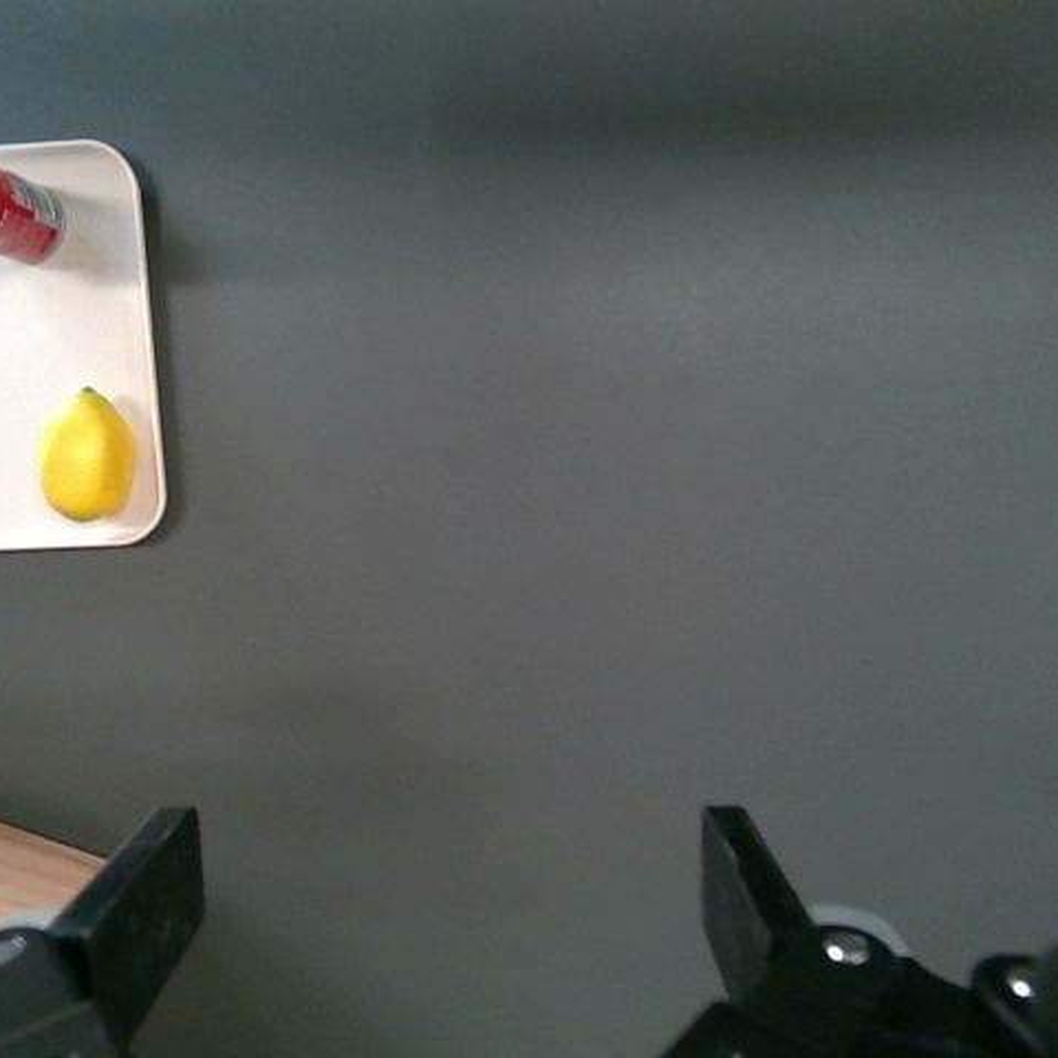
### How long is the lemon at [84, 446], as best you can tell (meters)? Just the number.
0.083

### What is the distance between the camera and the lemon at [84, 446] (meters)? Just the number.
0.532

